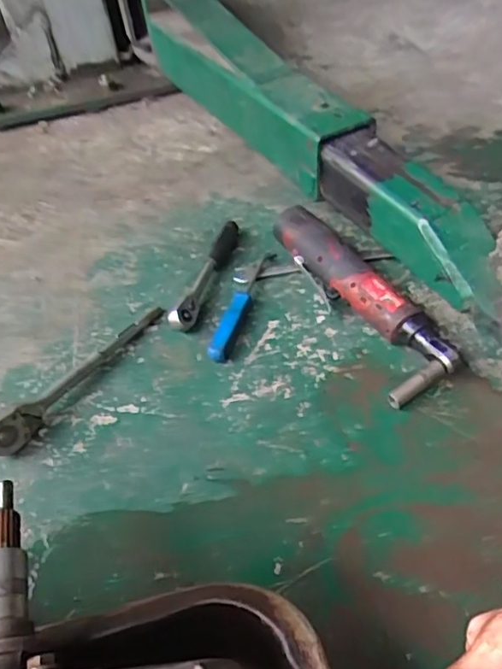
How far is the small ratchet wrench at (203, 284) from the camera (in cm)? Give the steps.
Edge pixels: (239, 227), (175, 328)
True size across the line of sight ≈ 14.8 cm
Size in the image = √((239 - 175)² + (328 - 227)²) = 120 px
Focal length ≈ 580 px
Distance from the camera = focal length · true size / size in the image = 580 · 14.8 / 120 = 71.5 cm
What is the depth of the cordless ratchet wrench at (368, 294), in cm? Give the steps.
Edge pixels: (296, 205), (424, 391)
True size across the line of sight ≈ 25.6 cm
Size in the image = √((424 - 296)² + (391 - 205)²) = 226 px
Distance from the camera = focal length · true size / size in the image = 580 · 25.6 / 226 = 65.7 cm
